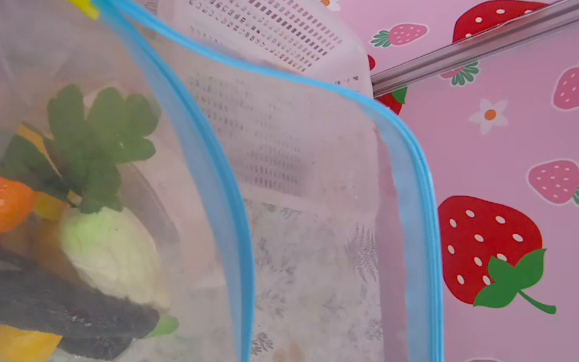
Quick one: depth of the surface at (478, 270)? No need to be exact.
Answer: 74 cm
Need to know the nearer one: the surface at (224, 229) or the surface at (444, 78).
Answer: The surface at (224, 229)
Which of the surface at (567, 303) and the surface at (236, 14) is at the greater distance from the camera?
Answer: The surface at (567, 303)
What's the as-the-crow-flies distance from the surface at (444, 78) to the surface at (423, 0)? No need to be exact.
Answer: 19 cm
